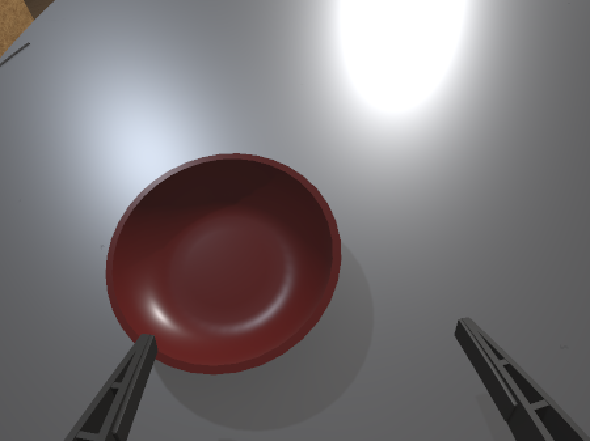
**Question:** Tell me the sideways distance I'd have to cover to line up with the driver bit at (11, 56). Answer in centimetres. Number only. Count right as positive.
**Answer:** -26.6

**Question:** Please tell me the depth of the driver bit at (11, 56) as seen from the camera. Answer in centimetres. Number only.
**Answer:** 28.8

**Question:** hmm, the spot at pixel (270, 132)... left of my hand or right?
**Answer:** left

**Question:** Teleop check: in the wrist view, should I jog up or down to line up with the driver bit at (11, 56), and how far, in centimetres? Number only. Count down as positive.
**Answer:** -11.5

**Question:** How far are the gripper fingertips from the bowl at (224, 263), in centimetres? Number only.
**Answer:** 5.5

**Question:** my fingertips and the spot at pixel (515, 206), less than 5cm apart?
**Answer:** No.

